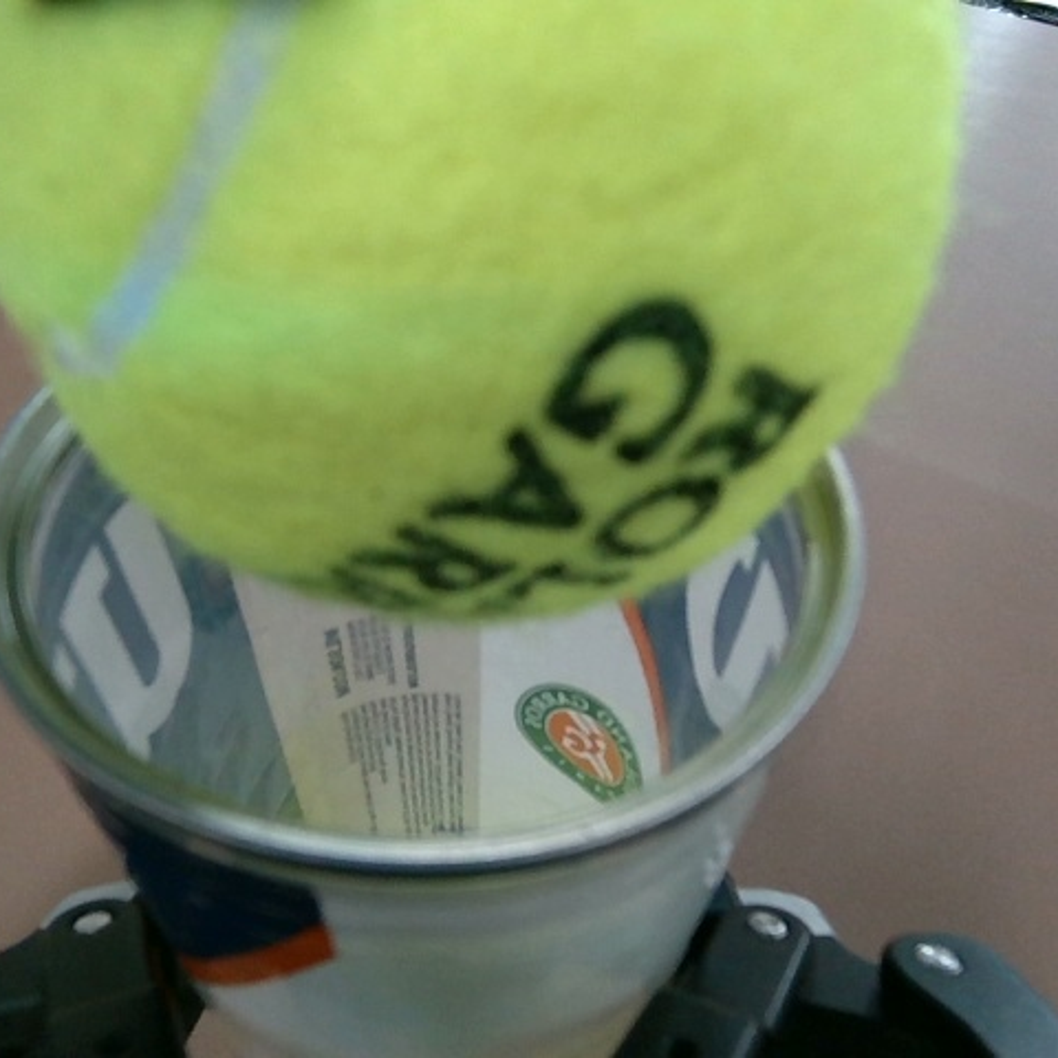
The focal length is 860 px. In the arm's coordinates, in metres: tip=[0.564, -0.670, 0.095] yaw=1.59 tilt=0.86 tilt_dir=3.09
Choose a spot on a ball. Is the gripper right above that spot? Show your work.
Ball: pixel (457, 287)
Spot straight below the gripper: (447, 1005)
Gap right in the image ~ -0.001 m
Gap up in the image ~ -0.018 m (as if seen from straight overhead; perspective puts the point's pixel above the landing spot)
Image right, in the arm's axes = (cos(yaw), sin(yaw)) = (cos(1.59), sin(1.59)) = (-0.019, 1.000)
Image up, in the arm's axes = (-sin(yaw), cos(yaw)) = (-1.000, -0.019)
Move = gap right * image right + gap up * image up = -0.001 * (-0.019, 1.000) + (-0.018) * (-1.000, -0.019) = (0.018, -0.001) m
Target = tip + move = (0.564, -0.670) + (0.018, -0.001) = (0.582, -0.671) m
Length of the move = sqrt(0.018**2 + (-0.001)**2) = 0.018 m
Lined up (within 0.02 m)? 0.018 < 0.02, so yes
